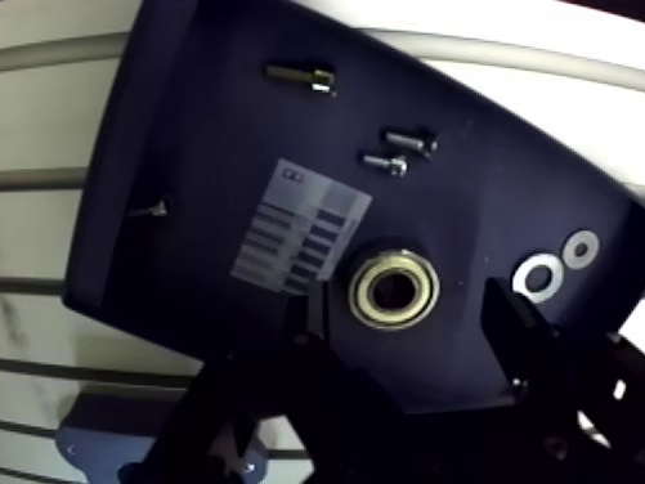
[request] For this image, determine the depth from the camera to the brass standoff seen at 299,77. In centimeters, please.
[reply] Around 15 centimeters.
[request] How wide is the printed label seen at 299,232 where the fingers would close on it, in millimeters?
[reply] Around 36 millimeters.
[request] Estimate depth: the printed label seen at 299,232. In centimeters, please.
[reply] Around 18 centimeters.
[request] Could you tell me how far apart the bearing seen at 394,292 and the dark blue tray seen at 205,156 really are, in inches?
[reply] Around 3 inches.
